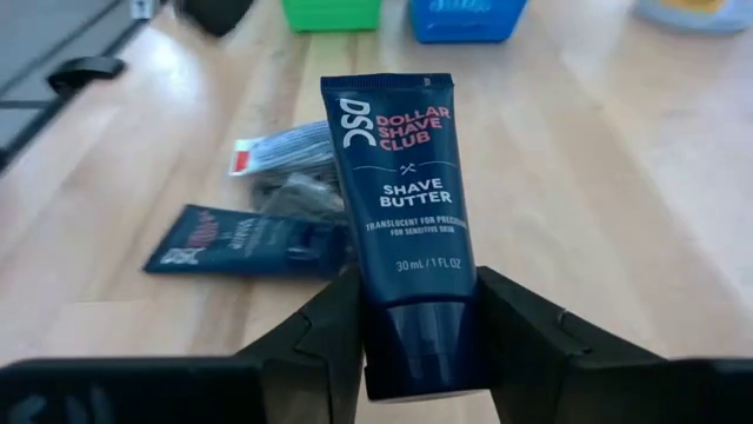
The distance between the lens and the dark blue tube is 9.6 cm.
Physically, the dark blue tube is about 8.0 cm in length.
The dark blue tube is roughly 2.8 cm across.
